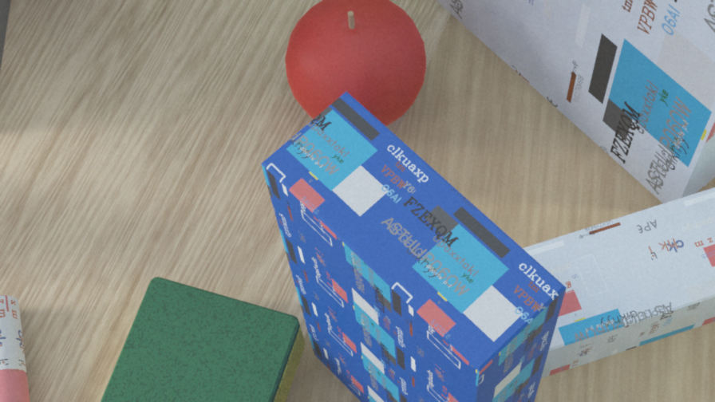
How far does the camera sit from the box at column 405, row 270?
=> 33.8 centimetres.
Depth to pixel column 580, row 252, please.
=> 49.2 centimetres.
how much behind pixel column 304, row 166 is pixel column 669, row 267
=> 13.3 centimetres.
